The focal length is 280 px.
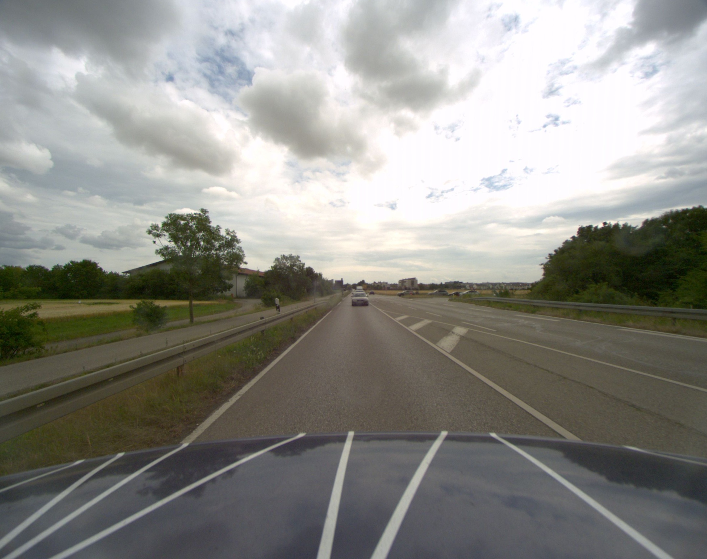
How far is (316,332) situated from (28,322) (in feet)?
28.7

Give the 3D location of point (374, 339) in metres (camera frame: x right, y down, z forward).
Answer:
(0.70, 2.06, 9.33)

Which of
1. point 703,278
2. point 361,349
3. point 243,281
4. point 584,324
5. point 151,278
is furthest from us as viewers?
point 243,281

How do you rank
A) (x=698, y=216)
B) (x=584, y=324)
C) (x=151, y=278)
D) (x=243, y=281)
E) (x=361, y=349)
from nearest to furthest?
1. (x=361, y=349)
2. (x=584, y=324)
3. (x=698, y=216)
4. (x=151, y=278)
5. (x=243, y=281)

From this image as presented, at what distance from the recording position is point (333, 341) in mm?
9153

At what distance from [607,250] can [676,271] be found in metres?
4.12

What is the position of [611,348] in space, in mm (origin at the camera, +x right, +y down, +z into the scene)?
(6640, 1797, 7072)

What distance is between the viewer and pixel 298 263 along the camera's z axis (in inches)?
2066

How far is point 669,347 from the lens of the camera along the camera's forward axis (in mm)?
7040

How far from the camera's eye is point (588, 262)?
20285 mm

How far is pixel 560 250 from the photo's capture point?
32855 mm

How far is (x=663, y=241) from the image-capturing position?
858 inches

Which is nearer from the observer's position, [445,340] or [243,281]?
[445,340]

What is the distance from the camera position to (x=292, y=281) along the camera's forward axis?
4955 centimetres

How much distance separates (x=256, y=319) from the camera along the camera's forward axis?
18.3m

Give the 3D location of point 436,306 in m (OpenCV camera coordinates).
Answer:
(7.64, 2.51, 25.27)

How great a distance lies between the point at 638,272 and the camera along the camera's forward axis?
21290 mm

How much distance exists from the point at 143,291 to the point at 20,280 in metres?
28.7

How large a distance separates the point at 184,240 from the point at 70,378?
9966 millimetres

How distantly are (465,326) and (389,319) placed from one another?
451cm

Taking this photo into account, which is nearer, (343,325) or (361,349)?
(361,349)

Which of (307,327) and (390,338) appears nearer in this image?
(390,338)

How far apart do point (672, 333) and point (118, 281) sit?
6868 centimetres
